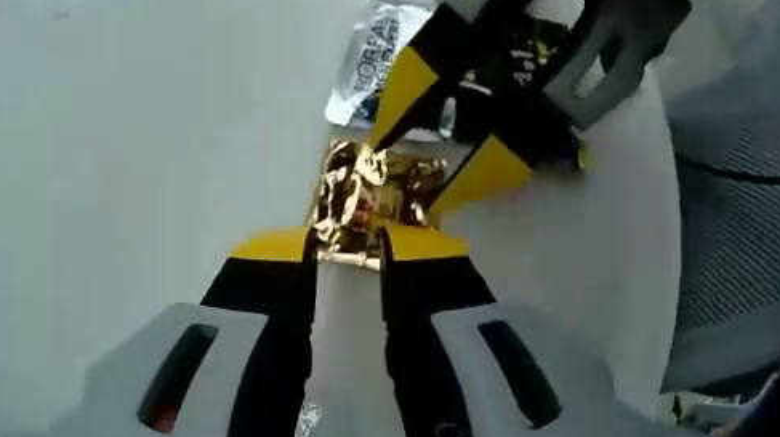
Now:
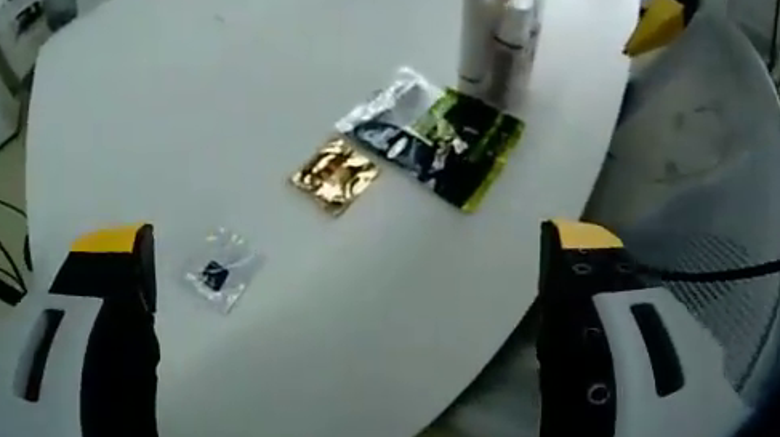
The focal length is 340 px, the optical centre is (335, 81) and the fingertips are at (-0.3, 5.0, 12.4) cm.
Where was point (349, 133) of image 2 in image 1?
[355, 120]
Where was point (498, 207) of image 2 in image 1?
[613, 144]
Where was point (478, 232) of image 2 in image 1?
[608, 195]
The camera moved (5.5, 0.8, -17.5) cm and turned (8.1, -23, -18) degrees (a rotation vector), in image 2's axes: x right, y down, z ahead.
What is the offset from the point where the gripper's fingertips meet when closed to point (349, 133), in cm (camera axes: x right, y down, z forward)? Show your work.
Match in image 1: (355, 120)
Lens distortion: small
Without the rotation = (355, 120) rotated by (-8.1, 23, 18) degrees = (480, 205)
Shift in x = 480 - 349 = 131 px
Pixels from centre = 480 - 335 = 145 px
Depth = (focal length × move right - pixels from centre × move ahead) / shift = (340 × 5.5 - 145 × (-17.5)) / 131 = (1870 - (-2537.5)) / 131 = 4407.5 / 131 = 33.6 cm
Right of the camera = (x - centre x) × depth / focal length = (349 - 335) × 33.6 / 340 = 1.4 cm
Down from the camera = (y - centre y) × depth / focal length = (133 - 81) × 33.6 / 340 = 5.1 cm
From the fingertips = (right, down, depth) - fingertips = (1.4, 5.1, 33.6) - (-0.3, 5.0, 12.4) = (1.7, 0.1, 21.2) cm
Is that point where the fingertips would close? no
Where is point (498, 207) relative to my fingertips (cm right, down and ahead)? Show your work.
Match in image 1: (613, 144)
Lens distortion: too large to triangulate
Depth ≈ 24.9 cm
Right of the camera ≈ 13.8 cm
Down from the camera ≈ 10.6 cm
From the fingertips = (right, down, depth) - fingertips = (13.8, 10.6, 24.9) - (-0.3, 5.0, 12.4) = (14.1, 5.6, 12.5) cm
Is that point where the fingertips would close? no
